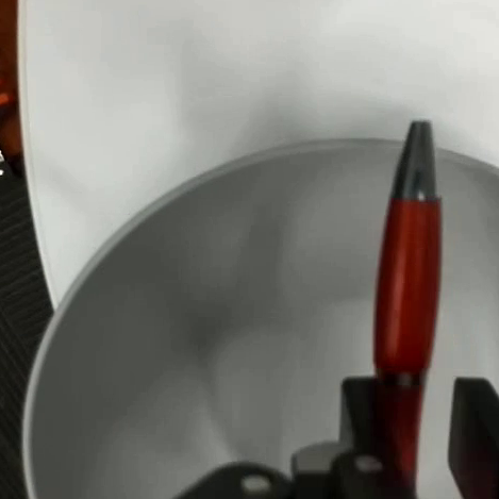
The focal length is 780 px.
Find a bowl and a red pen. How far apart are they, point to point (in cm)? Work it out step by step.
Bowl: pixel (153, 371), depth ≈ 24.2 cm
Red pen: pixel (406, 279), depth ≈ 16.7 cm
Gap in the image plane ≈ 6.9 cm
Depth gap = 24.2 - 16.7 = 7.5 cm
Straight-line distance = √(gap in the image plane² + depth gap²) = √(6.9² + 7.5²) = 10.2 cm
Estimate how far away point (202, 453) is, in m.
0.266
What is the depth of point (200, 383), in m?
0.259
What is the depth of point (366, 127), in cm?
24.3
